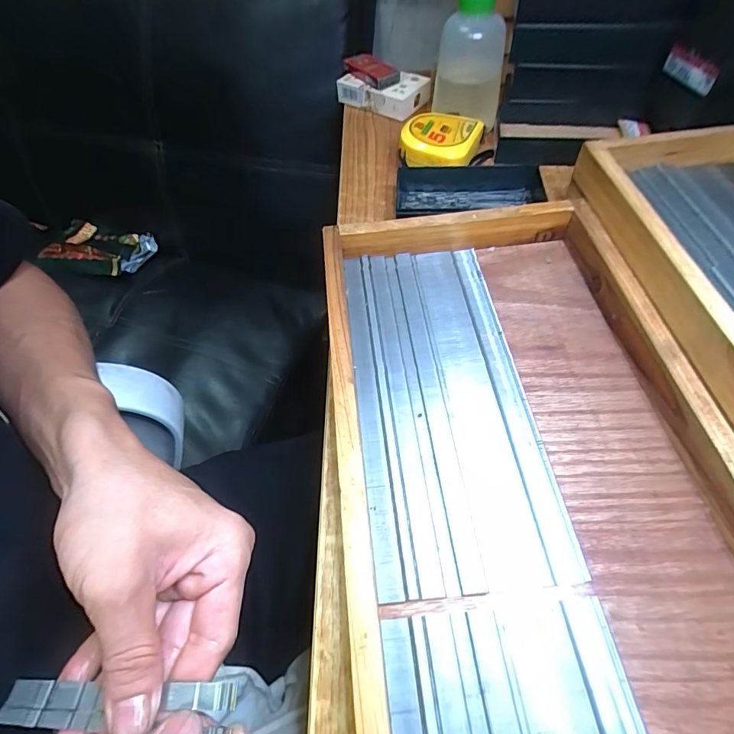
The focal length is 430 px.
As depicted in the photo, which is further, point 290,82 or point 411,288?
point 290,82

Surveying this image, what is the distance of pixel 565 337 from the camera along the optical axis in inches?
11.32

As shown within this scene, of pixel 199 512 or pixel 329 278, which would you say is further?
pixel 329 278

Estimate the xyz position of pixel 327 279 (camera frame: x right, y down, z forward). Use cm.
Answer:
(-2.7, -6.0, 29.3)

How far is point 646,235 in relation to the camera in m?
0.262

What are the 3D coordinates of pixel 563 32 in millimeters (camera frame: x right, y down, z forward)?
(174, -296, 381)

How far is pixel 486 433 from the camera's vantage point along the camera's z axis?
9.90 inches

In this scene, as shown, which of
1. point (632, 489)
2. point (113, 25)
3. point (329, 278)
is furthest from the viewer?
point (113, 25)

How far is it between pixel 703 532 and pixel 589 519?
0.178 ft

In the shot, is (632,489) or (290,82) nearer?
(632,489)

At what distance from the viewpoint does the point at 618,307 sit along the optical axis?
0.279m

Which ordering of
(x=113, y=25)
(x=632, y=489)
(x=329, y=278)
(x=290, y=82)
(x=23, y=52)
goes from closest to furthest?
(x=632, y=489) → (x=329, y=278) → (x=290, y=82) → (x=113, y=25) → (x=23, y=52)

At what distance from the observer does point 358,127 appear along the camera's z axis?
466mm

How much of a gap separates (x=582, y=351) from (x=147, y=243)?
907 mm

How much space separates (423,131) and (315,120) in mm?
326

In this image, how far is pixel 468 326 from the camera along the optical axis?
0.969ft

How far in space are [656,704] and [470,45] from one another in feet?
1.556

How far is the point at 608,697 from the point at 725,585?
0.258ft

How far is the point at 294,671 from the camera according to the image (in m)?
0.401

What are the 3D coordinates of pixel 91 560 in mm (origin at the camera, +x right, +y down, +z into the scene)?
(-119, 83, 185)

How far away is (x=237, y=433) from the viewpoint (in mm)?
679

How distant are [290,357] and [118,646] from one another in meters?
0.585

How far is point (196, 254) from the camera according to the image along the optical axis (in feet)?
3.397
